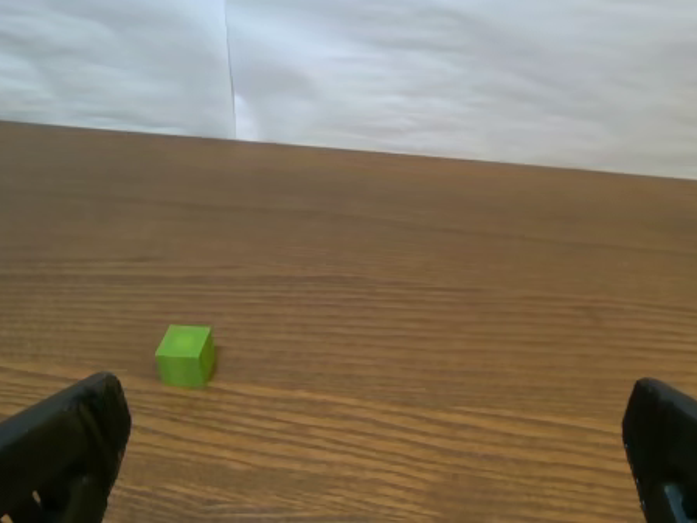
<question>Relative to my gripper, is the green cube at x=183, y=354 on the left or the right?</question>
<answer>The answer is left.</answer>
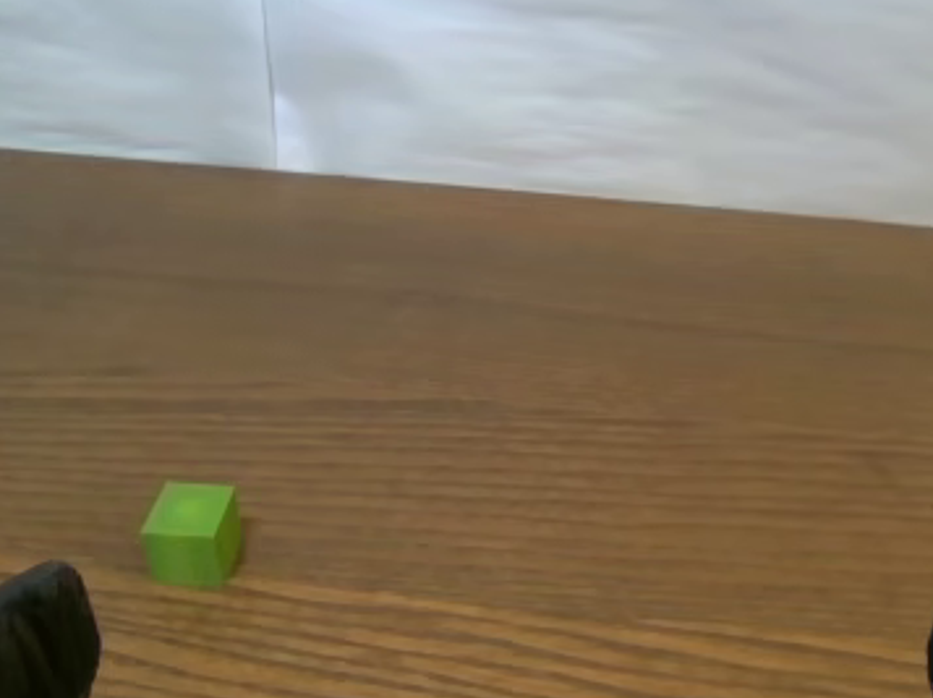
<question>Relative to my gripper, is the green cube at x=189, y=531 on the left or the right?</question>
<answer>The answer is left.</answer>
